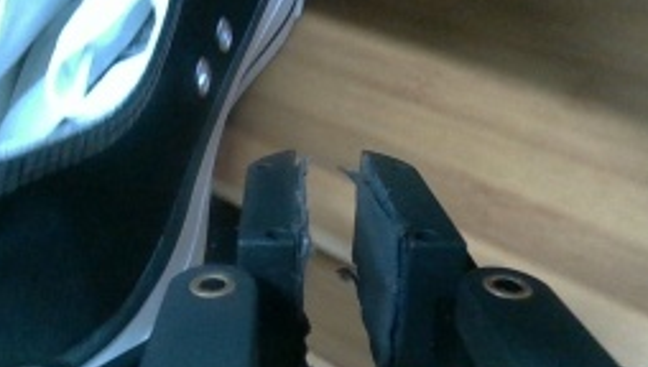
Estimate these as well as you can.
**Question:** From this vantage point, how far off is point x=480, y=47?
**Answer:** 21.1cm.

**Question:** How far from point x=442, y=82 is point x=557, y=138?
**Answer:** 4.2cm.

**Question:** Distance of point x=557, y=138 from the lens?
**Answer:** 18.2cm.

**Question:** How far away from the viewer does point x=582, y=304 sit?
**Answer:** 14.3cm.

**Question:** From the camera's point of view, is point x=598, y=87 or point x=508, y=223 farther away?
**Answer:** Point x=598, y=87.

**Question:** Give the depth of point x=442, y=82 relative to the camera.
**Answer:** 20.0cm.

